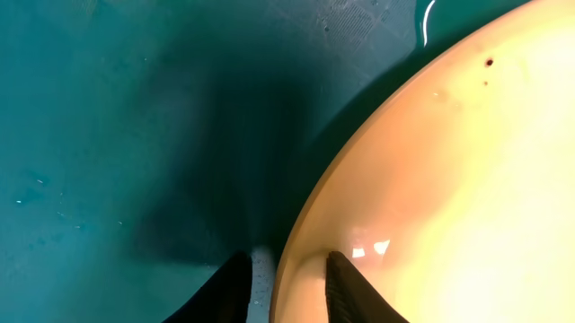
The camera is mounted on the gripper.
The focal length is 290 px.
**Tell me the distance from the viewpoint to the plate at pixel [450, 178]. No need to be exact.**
About 9 cm.

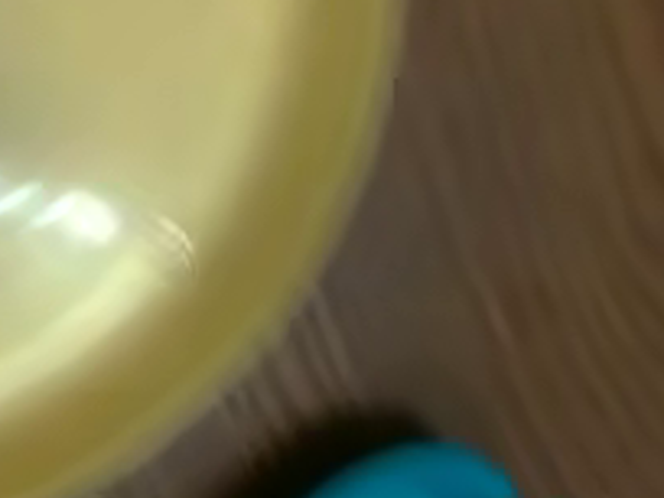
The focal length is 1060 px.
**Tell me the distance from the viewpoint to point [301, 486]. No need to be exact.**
About 26 cm.

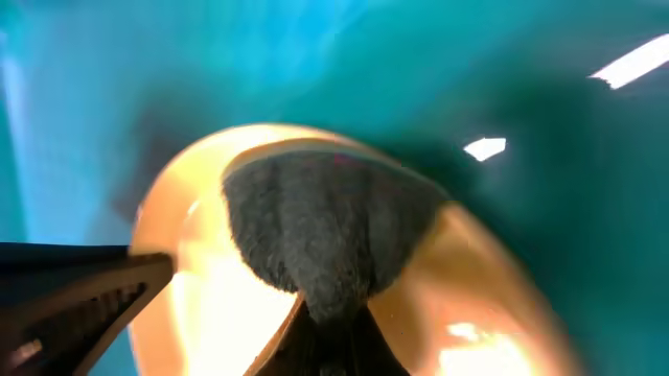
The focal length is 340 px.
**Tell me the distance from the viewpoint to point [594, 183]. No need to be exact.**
About 9 cm.

